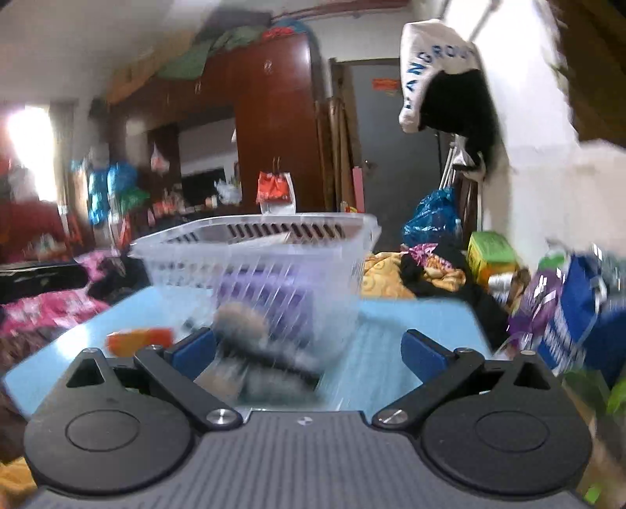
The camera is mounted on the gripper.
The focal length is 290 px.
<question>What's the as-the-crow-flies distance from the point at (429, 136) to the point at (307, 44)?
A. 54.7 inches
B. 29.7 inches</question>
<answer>A</answer>
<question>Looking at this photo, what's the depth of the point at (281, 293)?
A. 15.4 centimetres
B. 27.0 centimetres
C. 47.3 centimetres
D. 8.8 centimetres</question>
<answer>B</answer>
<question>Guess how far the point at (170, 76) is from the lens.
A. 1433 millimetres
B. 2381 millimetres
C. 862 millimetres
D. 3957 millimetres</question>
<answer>B</answer>
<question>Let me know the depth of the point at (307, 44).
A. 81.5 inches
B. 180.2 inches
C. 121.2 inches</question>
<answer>A</answer>
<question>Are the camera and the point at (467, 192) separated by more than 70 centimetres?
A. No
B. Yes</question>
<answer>B</answer>
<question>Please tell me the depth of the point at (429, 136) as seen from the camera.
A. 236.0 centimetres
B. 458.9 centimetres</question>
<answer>A</answer>
